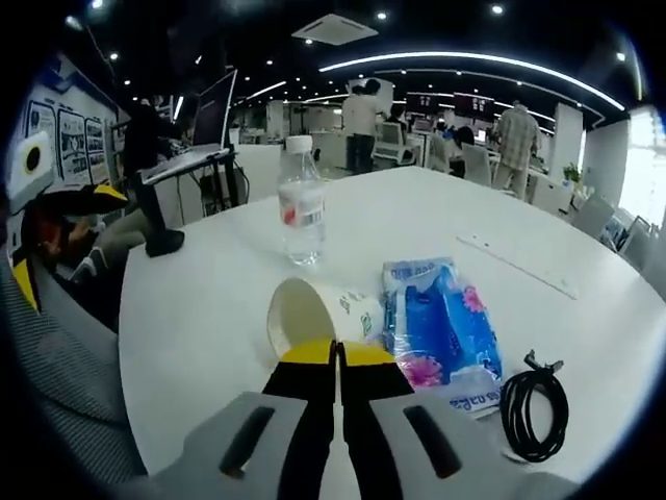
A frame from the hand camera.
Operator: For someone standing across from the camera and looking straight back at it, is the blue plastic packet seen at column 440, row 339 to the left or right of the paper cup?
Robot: left
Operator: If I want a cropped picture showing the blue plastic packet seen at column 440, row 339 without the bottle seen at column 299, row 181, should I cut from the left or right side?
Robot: left
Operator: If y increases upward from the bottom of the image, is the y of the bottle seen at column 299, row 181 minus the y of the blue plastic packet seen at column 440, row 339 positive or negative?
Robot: positive
